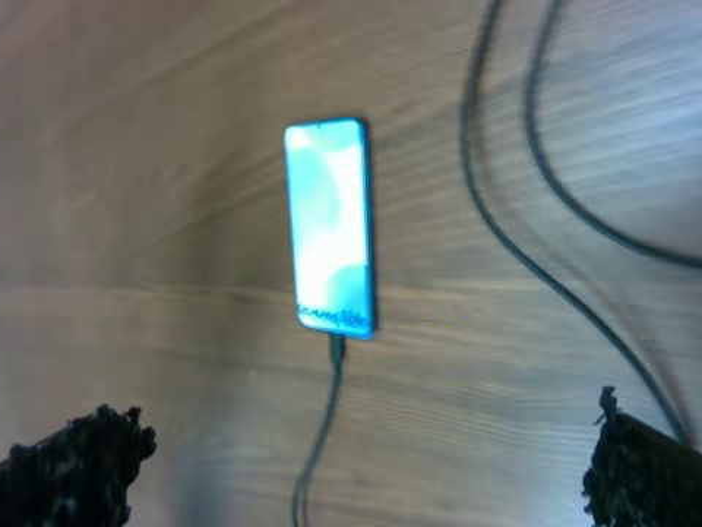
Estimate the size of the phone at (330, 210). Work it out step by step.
Real span ≈ 15.6 cm
Edges: (324, 120), (339, 332)
Span in the image = √((339 − 324)² + (332 − 120)²) = 213 px
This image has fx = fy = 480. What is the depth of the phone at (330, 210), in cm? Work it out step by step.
Distance = focal length × real span ÷ span in the image = 480 × 15.6 ÷ 213 = 35.2 cm
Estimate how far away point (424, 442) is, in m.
0.345
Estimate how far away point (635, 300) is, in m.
0.249
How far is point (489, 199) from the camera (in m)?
0.286
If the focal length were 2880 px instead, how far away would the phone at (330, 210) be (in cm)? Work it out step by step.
Distance = focal length × real span ÷ span in the image = 2880 × 15.6 ÷ 213 = 210.9 cm
